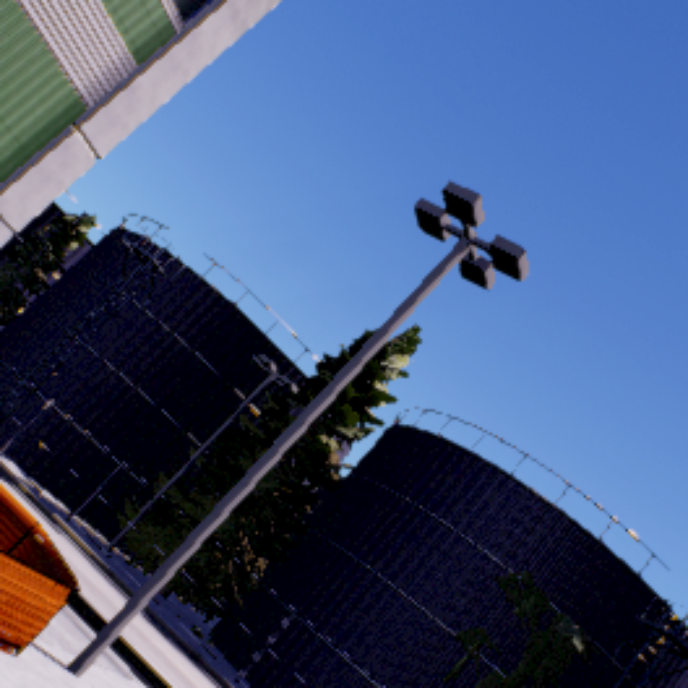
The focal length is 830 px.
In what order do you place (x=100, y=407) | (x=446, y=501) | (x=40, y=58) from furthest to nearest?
(x=100, y=407)
(x=446, y=501)
(x=40, y=58)

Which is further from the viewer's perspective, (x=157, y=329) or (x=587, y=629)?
(x=157, y=329)

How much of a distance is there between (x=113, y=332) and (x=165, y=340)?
2.54 m

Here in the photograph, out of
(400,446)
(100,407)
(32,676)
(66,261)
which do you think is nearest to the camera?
(32,676)

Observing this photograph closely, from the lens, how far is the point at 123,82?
19.5 metres

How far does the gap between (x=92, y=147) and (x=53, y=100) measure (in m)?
1.28

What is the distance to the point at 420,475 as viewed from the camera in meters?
33.5

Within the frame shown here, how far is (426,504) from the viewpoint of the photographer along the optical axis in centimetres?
3233

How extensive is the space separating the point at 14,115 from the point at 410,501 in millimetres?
20489

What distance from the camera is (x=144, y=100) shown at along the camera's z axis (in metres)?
19.9

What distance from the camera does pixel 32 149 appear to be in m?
18.7

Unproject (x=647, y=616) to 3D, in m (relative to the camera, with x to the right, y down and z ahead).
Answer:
(11.61, 10.41, 29.99)

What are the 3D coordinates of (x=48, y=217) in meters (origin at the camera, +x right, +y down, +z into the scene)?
(-18.05, -7.54, 54.73)

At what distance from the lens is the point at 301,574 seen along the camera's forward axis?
33.4 metres

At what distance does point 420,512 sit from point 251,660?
8577mm

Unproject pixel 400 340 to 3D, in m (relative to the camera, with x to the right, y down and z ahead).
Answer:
(2.86, -0.03, 39.97)

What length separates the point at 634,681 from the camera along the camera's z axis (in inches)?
1169

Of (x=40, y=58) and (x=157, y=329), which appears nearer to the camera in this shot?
(x=40, y=58)

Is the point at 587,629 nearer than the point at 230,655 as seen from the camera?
Yes

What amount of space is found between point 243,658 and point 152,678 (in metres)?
14.7

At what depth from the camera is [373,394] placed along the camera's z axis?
37.7 m

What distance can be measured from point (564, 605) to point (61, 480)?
23258 mm

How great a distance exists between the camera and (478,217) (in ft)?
47.6
